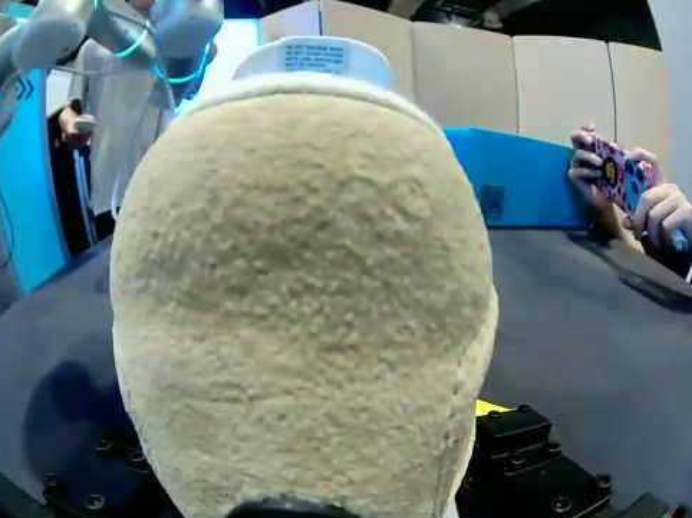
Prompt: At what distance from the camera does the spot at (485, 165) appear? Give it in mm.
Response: roughly 373 millimetres

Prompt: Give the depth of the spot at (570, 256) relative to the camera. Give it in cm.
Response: roughly 30.6 centimetres

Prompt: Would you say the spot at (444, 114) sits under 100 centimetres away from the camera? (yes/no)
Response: no

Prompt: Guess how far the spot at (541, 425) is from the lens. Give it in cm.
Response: roughly 6.1 centimetres

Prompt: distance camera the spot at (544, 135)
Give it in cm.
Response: roughly 173.3 centimetres

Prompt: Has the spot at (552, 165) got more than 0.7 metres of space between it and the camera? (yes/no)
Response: no

